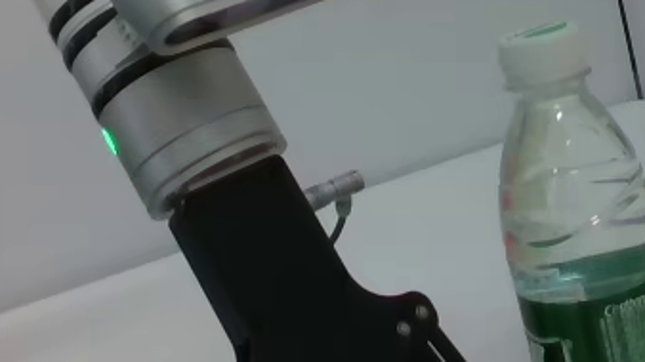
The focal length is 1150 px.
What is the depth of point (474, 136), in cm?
99.2
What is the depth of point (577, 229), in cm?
41.6
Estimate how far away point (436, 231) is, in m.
0.798
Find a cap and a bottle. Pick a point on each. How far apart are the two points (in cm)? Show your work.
Cap: pixel (546, 52), depth: about 41.5 cm
Bottle: pixel (581, 223), depth: about 41.6 cm
Offset across the image: about 6.3 cm
Depth offset = 41.6 - 41.5 = 0.1 cm
Total distance = sqrt(offset across the image^2 + depth offset^2) = sqrt(6.3^2 + 0.1^2) = 6.3 cm
